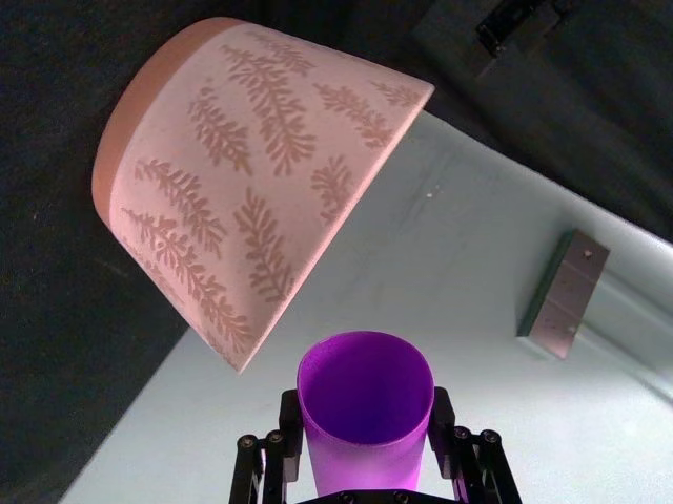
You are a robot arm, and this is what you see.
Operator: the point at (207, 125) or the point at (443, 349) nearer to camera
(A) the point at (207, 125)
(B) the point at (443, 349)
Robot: (A) the point at (207, 125)
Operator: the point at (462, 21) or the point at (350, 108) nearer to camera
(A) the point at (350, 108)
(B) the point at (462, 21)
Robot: (A) the point at (350, 108)
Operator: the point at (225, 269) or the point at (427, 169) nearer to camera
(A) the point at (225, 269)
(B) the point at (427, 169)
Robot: (A) the point at (225, 269)
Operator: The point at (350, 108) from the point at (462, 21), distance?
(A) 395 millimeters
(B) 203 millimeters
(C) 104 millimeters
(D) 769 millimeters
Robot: (D) 769 millimeters
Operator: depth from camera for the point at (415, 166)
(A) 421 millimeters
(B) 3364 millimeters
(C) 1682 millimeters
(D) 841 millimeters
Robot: (D) 841 millimeters
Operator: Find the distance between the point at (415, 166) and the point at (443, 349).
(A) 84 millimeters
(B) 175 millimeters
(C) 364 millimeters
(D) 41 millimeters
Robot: (C) 364 millimeters
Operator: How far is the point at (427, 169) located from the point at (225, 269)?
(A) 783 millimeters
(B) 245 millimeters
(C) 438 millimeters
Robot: (A) 783 millimeters
